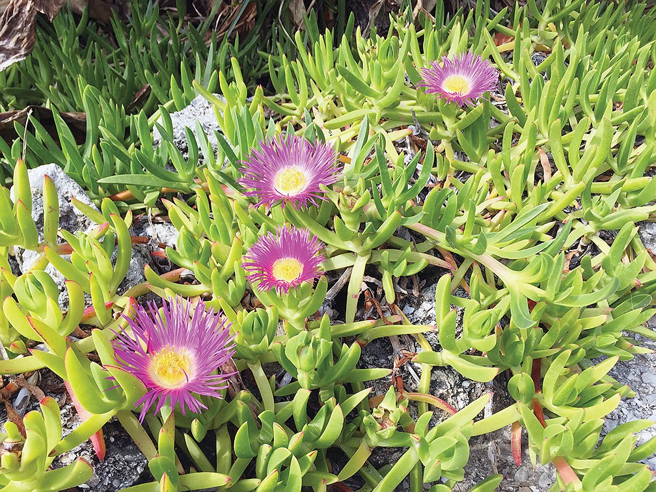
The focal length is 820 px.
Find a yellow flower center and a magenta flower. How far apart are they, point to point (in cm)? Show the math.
Yellow flower center: pixel (170, 368), depth ~ 57.4 cm
Magenta flower: pixel (176, 354), depth ~ 57.7 cm
Offset in the image plane ~ 1.0 cm
Depth offset = 57.7 - 57.4 = 0.3 cm
Total distance = sqrt(offset in the image plane**2 + depth offset**2) = sqrt(1.0**2 + 0.3**2) = 1.0 cm
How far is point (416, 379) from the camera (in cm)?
67.2
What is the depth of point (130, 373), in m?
0.557
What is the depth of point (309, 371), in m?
0.601
